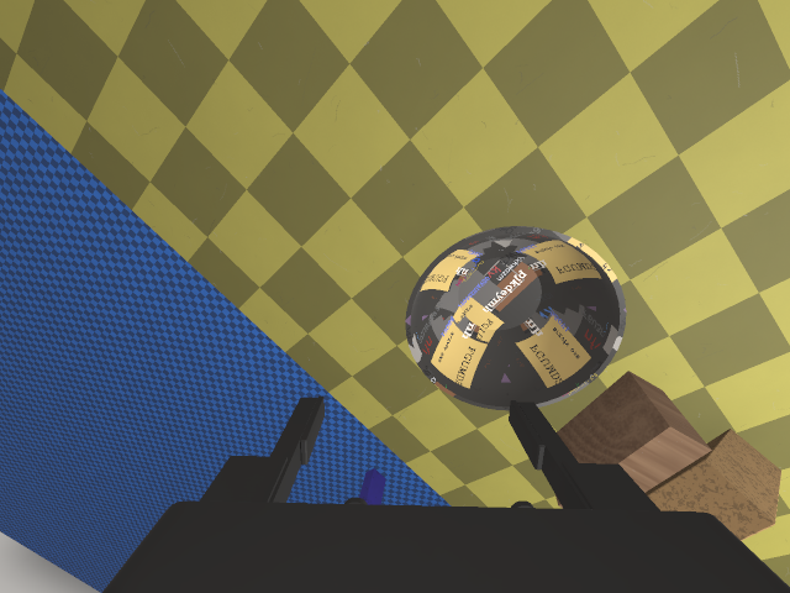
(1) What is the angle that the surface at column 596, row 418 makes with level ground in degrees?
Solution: 90 deg
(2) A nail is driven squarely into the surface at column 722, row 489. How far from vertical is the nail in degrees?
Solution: 49 deg
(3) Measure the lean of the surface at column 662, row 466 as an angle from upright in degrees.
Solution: 90 deg
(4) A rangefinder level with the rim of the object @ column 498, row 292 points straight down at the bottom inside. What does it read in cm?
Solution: 5.0 centimeters
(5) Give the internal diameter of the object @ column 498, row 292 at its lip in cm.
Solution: 12.0 centimeters
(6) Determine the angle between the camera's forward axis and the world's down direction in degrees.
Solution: 27 deg
